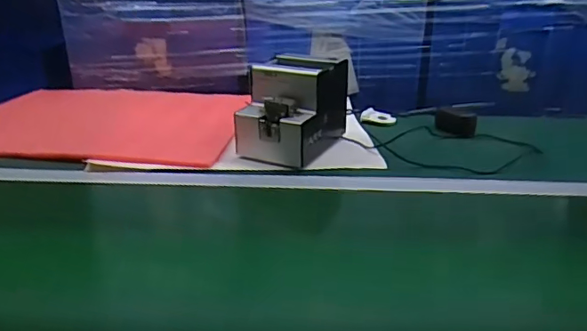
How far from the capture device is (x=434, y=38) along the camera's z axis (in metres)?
1.145

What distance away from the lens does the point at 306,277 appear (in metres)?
1.251

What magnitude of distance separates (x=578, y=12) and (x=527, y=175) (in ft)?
1.690

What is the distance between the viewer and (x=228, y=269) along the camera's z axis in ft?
4.170

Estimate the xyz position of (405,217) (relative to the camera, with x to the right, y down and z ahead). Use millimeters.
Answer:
(267, 125, 1226)

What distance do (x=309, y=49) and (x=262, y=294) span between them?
0.599m

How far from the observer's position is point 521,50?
45.64 inches

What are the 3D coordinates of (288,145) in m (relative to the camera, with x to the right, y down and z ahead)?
(-0.008, -0.032, 0.810)

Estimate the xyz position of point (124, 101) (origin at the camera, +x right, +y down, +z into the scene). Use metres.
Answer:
(-0.349, -0.131, 1.054)

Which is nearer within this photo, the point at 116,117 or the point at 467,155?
the point at 467,155

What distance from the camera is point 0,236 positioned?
871mm

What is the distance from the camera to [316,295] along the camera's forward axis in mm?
1238

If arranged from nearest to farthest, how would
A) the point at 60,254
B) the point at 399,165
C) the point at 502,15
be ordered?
the point at 399,165 < the point at 60,254 < the point at 502,15

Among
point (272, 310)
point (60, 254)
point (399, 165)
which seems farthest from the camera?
point (272, 310)

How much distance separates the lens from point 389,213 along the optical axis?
1.238m

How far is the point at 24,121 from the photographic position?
990mm

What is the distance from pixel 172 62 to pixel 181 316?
0.583 metres

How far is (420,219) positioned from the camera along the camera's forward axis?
3.980ft

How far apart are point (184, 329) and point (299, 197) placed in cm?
40.6

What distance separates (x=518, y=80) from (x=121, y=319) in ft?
3.360

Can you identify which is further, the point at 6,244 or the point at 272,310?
the point at 272,310

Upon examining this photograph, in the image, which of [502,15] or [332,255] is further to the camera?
[332,255]

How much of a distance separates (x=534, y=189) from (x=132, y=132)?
741mm
